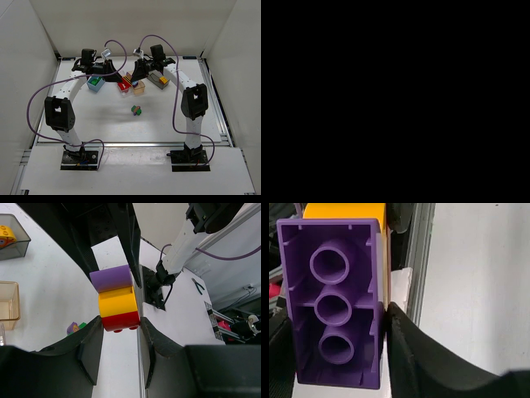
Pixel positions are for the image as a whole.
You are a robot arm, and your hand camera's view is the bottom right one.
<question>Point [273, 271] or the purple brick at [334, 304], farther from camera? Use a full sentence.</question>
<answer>Of point [273, 271] and the purple brick at [334, 304], the more remote from the camera is point [273, 271].</answer>
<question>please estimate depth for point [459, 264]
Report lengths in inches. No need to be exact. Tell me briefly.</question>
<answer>From the lens, point [459, 264] is about 19 inches away.</answer>
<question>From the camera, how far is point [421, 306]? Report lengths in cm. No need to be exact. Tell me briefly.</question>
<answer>Looking through the camera, point [421, 306] is about 52 centimeters away.</answer>
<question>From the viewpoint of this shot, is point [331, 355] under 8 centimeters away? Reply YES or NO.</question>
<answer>NO</answer>
